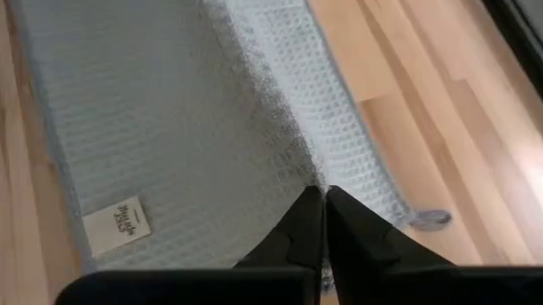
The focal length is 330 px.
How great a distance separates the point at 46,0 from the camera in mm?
237

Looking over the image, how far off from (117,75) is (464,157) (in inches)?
10.52

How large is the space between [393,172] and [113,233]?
0.190m

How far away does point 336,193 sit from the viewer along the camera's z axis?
0.097 m

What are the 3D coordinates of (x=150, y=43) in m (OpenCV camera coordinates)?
(-0.086, -0.078, 0.237)

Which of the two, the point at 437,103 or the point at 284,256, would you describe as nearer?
the point at 284,256

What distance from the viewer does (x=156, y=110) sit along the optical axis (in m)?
0.223

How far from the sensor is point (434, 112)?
262 mm

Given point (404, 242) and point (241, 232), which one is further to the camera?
point (241, 232)

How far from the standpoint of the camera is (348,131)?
0.771ft

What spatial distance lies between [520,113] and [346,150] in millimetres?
182

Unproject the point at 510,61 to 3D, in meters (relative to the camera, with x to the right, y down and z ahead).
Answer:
(0.231, -0.088, 0.296)

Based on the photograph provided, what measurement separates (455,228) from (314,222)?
0.672ft

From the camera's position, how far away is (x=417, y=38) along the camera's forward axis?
0.932ft

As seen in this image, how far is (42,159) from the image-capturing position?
8.05 inches

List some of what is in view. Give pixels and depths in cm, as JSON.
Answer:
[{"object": "small white label", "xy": [116, 219], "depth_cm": 19.9}]

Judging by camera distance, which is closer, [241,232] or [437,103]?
[241,232]

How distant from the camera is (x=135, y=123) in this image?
0.218 metres
